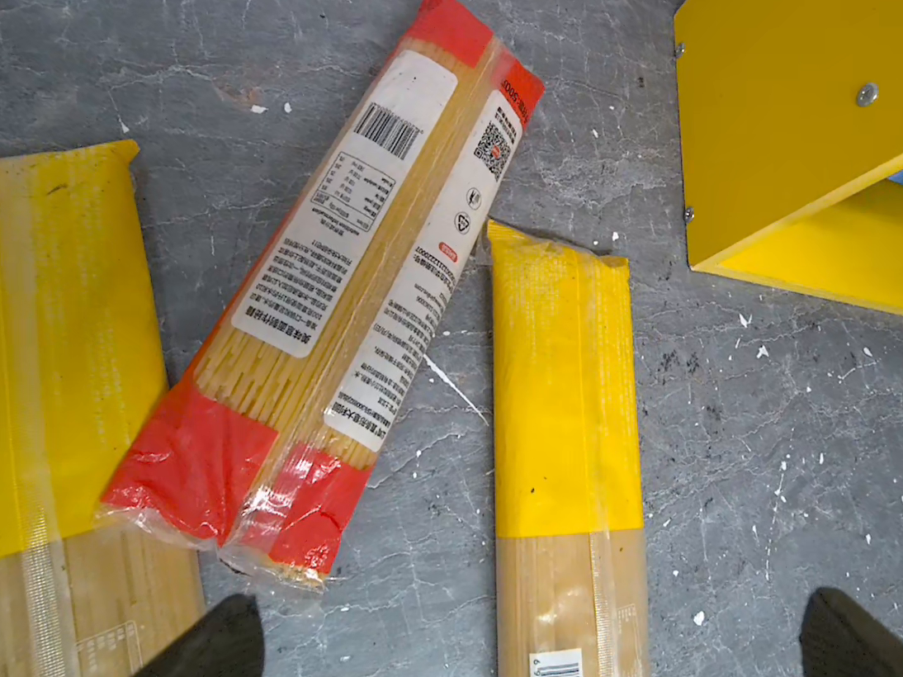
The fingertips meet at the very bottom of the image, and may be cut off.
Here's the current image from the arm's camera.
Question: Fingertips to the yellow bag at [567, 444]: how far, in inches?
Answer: Approximately 7.6 inches.

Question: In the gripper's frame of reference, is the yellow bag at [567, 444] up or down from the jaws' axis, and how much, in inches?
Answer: 3.8 inches down.

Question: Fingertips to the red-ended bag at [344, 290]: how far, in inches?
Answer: Approximately 7.6 inches.

